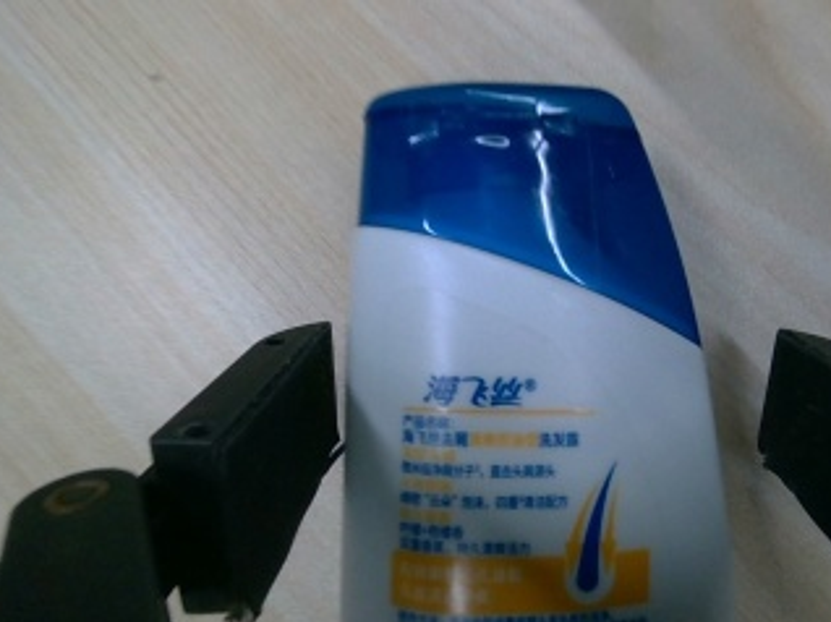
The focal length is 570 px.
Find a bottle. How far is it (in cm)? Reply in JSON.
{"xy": [534, 503], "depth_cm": 7.4}
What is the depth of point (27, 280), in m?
0.12
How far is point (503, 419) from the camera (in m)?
0.07
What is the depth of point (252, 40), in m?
0.12
